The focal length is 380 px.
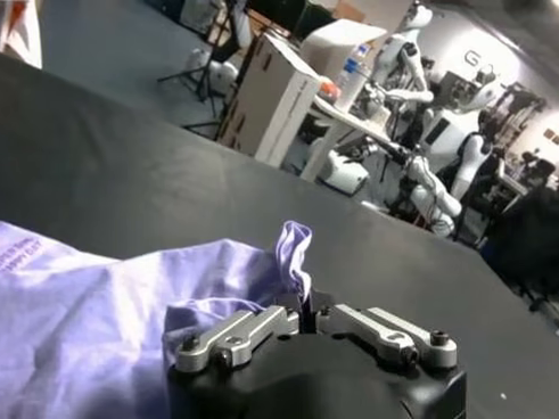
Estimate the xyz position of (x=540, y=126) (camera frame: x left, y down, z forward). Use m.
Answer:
(-3.889, -1.227, 5.430)

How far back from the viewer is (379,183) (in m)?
4.02

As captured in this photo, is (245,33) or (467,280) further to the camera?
(245,33)

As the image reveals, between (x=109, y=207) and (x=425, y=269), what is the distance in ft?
1.70

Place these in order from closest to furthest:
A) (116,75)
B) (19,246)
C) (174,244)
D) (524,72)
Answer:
(19,246), (174,244), (116,75), (524,72)

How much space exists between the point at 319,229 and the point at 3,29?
98.3 cm

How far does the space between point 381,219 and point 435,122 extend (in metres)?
1.58

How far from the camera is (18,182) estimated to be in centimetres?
34.9

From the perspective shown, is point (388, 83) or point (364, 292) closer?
point (364, 292)

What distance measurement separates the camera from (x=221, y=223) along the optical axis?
459 millimetres

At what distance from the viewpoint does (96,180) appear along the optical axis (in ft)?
1.33

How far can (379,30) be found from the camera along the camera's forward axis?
234.3cm

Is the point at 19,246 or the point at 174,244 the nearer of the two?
the point at 19,246

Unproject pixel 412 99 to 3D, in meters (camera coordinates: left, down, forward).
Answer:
(-0.971, -0.797, 2.691)

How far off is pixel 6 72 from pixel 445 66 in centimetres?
701.4

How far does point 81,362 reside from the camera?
0.21 m

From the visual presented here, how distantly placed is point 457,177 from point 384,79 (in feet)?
4.01

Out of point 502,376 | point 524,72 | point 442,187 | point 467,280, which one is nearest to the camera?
point 502,376

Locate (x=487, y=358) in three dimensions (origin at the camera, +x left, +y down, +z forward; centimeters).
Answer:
(-29.2, 20.8, 51.1)

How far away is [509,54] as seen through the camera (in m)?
5.75

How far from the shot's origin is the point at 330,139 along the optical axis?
1.64 metres

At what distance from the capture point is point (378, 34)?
2.29 metres

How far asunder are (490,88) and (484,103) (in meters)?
0.08
